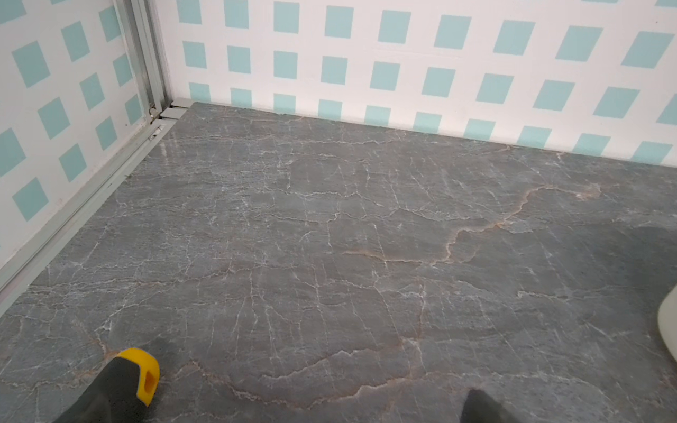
* **sensor-to-point x=411, y=133 distance:** 41.4 cm.
* **sensor-to-point x=415, y=4 distance:** 38.5 cm.
* **sensor-to-point x=256, y=61 distance:** 42.9 cm.
* **sensor-to-point x=508, y=169 distance:** 38.2 cm.
* **sensor-to-point x=123, y=256 distance:** 24.5 cm.
* **sensor-to-point x=300, y=97 distance:** 45.4 cm.
* **point x=311, y=366 depth:** 20.9 cm.
* **Euclidean point x=311, y=366–point x=300, y=97:** 33.2 cm.
